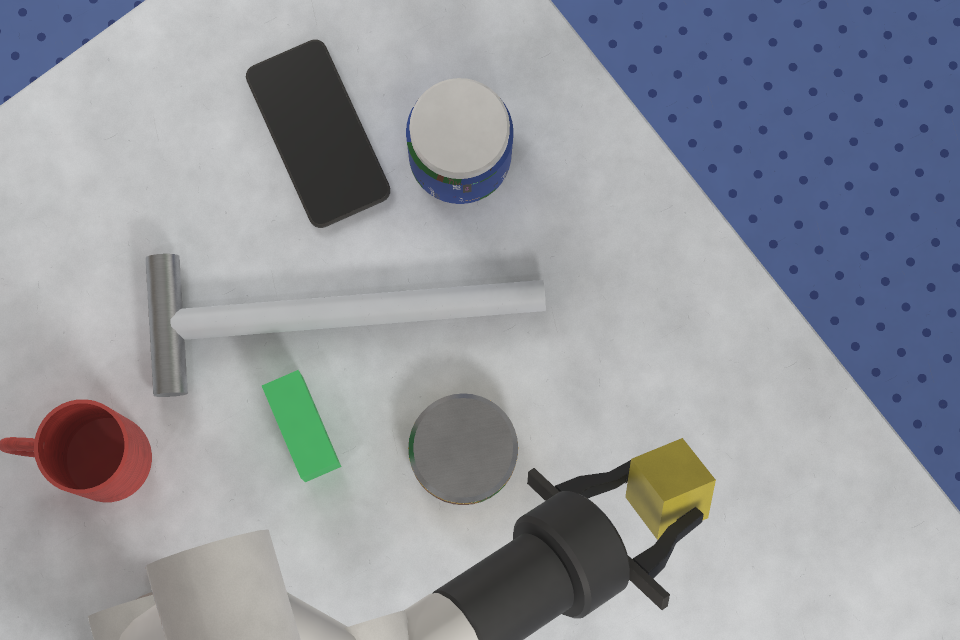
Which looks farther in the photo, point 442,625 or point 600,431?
point 600,431

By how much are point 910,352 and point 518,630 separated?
1.281m

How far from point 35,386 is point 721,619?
1.869ft

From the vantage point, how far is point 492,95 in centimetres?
153.7

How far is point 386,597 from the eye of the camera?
157.7 cm

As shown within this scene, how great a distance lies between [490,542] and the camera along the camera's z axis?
1.584 metres

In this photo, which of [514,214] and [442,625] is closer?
[442,625]

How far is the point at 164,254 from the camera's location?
1589mm

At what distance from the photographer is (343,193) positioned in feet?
5.300

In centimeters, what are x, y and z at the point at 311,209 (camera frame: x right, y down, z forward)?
(-13.4, -8.8, 161.3)

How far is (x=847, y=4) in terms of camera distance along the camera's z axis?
249.2 centimetres

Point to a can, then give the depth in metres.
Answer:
(463, 449), 1.559 metres

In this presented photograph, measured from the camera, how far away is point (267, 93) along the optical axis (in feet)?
5.338

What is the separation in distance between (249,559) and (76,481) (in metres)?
0.490

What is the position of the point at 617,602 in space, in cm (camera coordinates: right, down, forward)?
(10.7, 22.0, 157.8)

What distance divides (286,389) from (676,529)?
1.219 feet

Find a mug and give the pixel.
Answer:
[88, 451]

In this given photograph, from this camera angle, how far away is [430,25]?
1645mm
